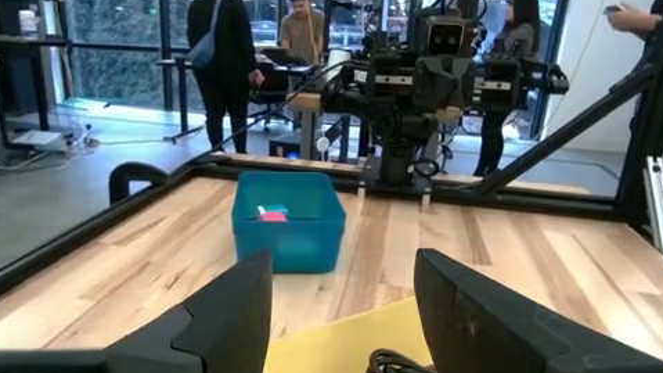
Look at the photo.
Is pixel x=569, y=40 less than 2 m from the camera? True or false?
false
Is distance camera to pixel x=118, y=46 smaller than 2.2 m? True or false?
false
Guess how far pixel x=579, y=221 is from the lens. Report lengths in m.
0.71 m
Find the distance between pixel x=86, y=94 and the camera. Report lengths in m.
4.56 m
Tell me whether pixel x=516, y=241 is closer to the camera than pixel x=634, y=104. True or false?
true
Give me the depth of pixel x=137, y=40. Report lengths in m.
4.37 m
